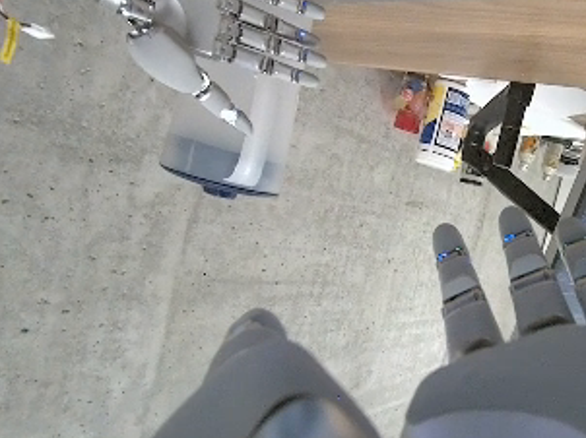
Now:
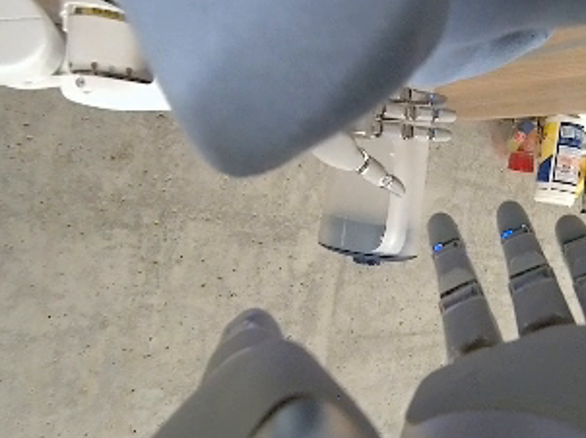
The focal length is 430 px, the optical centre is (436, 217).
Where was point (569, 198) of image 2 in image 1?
[449, 164]
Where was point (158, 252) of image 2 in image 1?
out of view
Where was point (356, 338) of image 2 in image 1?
[209, 281]
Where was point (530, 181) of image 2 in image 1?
[414, 142]
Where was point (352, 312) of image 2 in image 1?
[206, 253]
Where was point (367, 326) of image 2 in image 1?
[224, 270]
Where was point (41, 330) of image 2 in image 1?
out of view
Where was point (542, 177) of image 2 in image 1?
[425, 139]
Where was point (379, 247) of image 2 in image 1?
[231, 176]
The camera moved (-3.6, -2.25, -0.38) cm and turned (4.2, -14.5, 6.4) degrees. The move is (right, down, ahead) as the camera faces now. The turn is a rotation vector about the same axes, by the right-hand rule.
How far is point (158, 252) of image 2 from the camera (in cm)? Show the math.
Match in image 1: out of view, so can't triangulate
Depth ≈ 76.4 cm
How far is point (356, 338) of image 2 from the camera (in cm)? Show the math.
Match in image 1: (209, 281)
Lens distortion: small, but non-square pixels can throw off triangulation
Depth ≈ 102.2 cm
